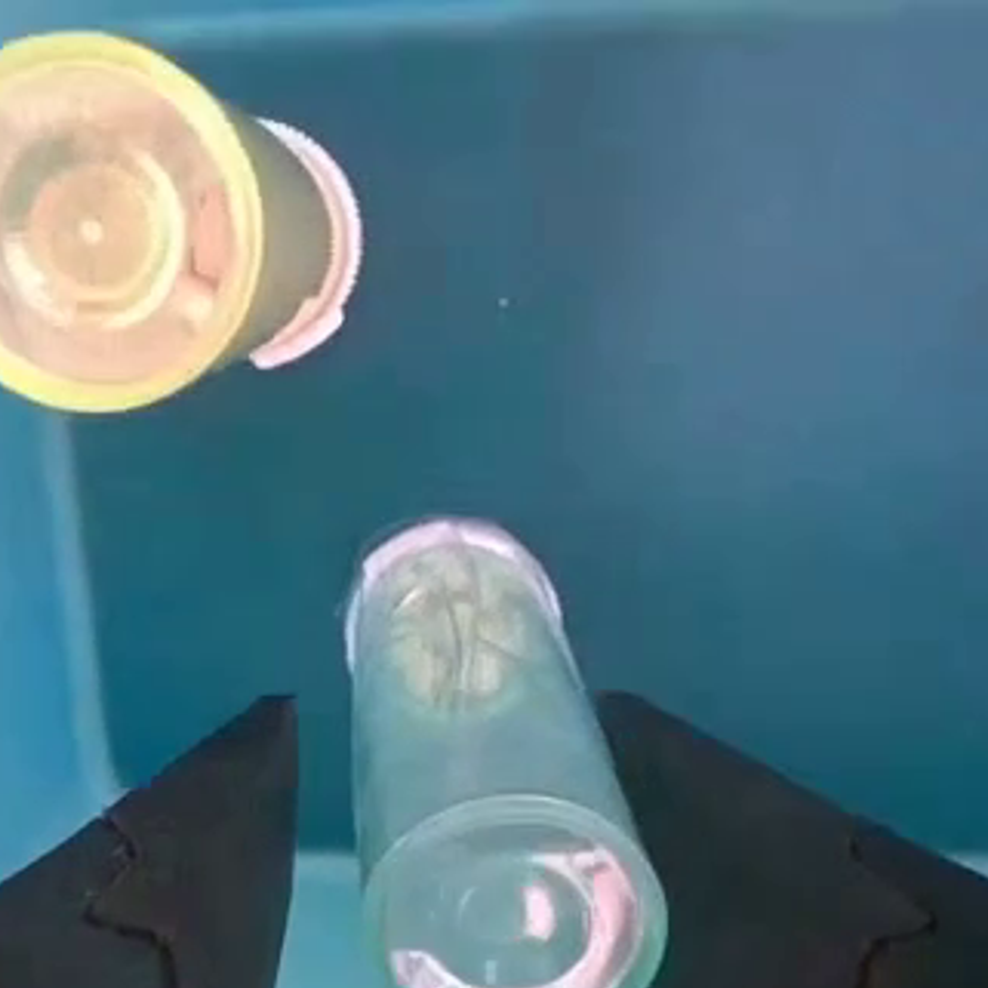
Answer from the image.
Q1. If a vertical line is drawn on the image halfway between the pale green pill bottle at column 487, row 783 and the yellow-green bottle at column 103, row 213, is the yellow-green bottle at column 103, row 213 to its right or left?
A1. left

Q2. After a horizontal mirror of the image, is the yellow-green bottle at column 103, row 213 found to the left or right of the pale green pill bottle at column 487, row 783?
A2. right

